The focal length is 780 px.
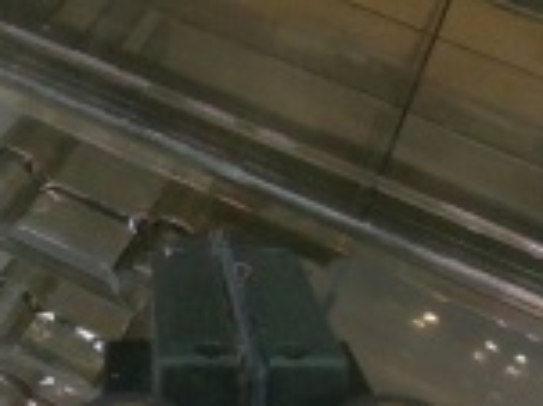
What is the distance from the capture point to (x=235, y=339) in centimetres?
8.0

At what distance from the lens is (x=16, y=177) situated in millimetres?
110

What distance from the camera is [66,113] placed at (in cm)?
8.9

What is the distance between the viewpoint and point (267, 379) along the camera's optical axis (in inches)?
2.94

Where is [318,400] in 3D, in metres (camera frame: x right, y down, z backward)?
(0.004, 0.019, -0.077)

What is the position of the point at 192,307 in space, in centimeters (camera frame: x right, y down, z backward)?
(-0.9, 1.1, -8.4)

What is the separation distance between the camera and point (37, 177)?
11.2 centimetres

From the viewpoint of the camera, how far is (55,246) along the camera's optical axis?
110 millimetres

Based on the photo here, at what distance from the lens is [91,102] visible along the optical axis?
0.086 m

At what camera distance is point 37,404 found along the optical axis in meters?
0.154

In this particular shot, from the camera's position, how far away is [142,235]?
0.316ft

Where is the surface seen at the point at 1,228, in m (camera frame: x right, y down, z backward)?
(-0.041, 0.004, -0.114)
